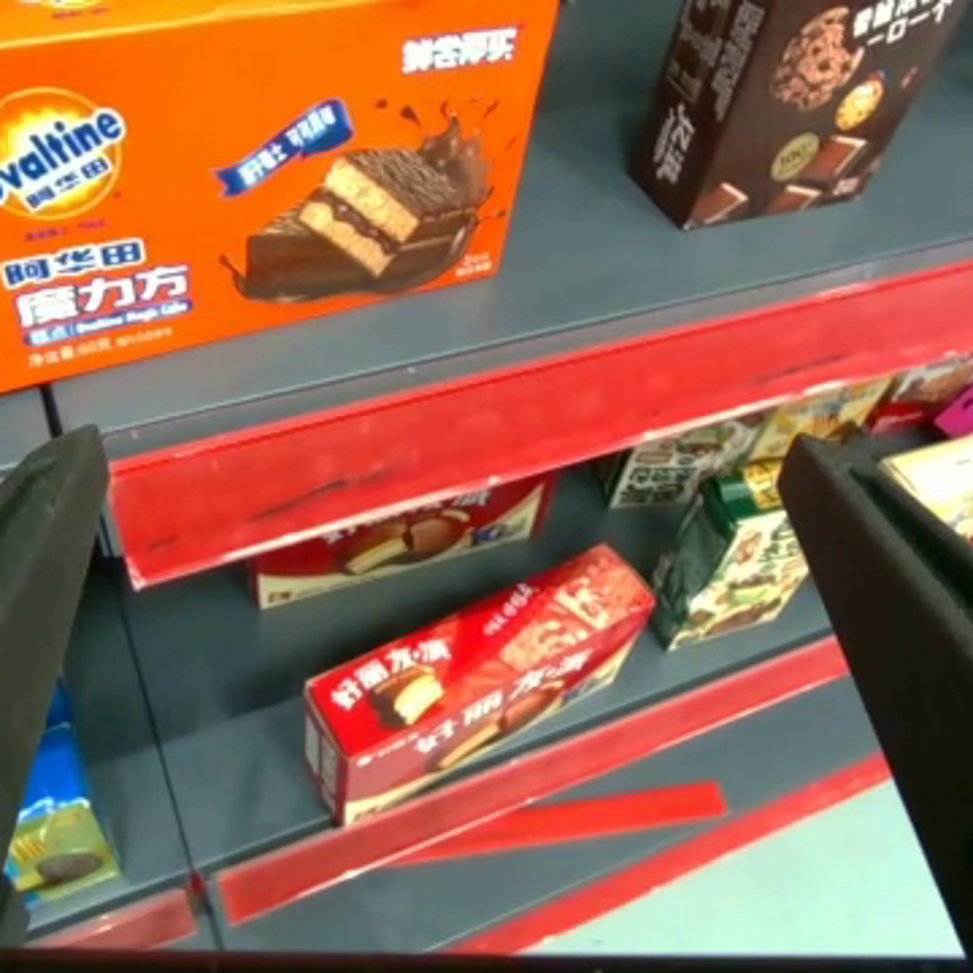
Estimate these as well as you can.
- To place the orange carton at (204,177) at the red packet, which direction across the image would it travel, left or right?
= right
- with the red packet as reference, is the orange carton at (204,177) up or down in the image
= up
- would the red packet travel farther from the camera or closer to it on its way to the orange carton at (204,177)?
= closer
